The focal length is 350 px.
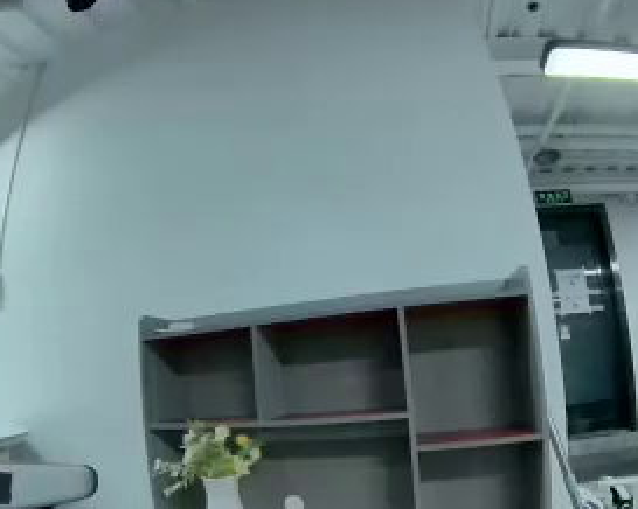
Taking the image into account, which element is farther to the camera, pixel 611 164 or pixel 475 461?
pixel 611 164

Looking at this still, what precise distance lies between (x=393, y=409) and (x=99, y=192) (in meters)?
1.15

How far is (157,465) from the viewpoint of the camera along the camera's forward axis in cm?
61.5

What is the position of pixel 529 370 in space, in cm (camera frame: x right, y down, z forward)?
(40.5, 20.6, 57.8)

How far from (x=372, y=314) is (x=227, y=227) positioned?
0.47 metres

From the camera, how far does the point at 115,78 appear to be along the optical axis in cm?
132.8

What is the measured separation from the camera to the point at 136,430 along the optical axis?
845mm

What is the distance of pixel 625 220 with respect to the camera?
114.94 inches

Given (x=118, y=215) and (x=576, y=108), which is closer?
(x=118, y=215)

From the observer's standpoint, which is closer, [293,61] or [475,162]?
[475,162]

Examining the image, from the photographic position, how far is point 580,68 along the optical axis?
137.7 centimetres

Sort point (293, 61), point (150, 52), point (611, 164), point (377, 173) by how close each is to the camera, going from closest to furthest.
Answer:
point (377, 173), point (293, 61), point (150, 52), point (611, 164)

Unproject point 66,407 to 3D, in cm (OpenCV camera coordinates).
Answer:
(-82.6, 43.7, 93.9)

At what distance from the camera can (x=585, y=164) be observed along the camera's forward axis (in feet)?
9.31

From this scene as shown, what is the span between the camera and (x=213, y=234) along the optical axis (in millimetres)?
945

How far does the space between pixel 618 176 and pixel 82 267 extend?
413.0 centimetres

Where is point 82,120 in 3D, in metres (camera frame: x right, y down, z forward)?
(-0.926, -0.572, 1.307)

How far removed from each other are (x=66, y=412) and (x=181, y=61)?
123.5cm

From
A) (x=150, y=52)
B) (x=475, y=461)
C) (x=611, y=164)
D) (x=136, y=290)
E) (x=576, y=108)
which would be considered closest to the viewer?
(x=475, y=461)

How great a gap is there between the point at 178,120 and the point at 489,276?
1.02 metres

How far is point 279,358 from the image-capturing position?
783mm

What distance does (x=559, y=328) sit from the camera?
288.2 cm

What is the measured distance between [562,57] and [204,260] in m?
1.69
